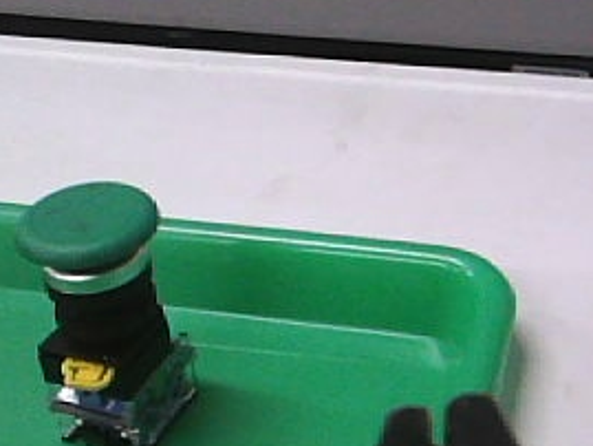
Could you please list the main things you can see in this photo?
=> There is a push button switch with a green top, a green tray, a pale surface and the dark tips of a gripper.
Not the pixel distance, the real one: how far is the surface at (389, 208) from the green button at (98, 314)?
=> 163mm
does the surface at (472, 338) sit closer to the lens than the surface at (259, 43) does
True or false?
=> True
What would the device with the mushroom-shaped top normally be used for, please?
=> Being pressed to operate a machine or circuit
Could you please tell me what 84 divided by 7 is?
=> It is 12
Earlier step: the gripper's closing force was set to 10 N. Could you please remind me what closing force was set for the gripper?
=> 10 N
For this image, determine the depth of the green button at (98, 314).
=> 316mm
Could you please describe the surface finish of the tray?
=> It is smooth, plain and glossy, with light reflecting along its rim.
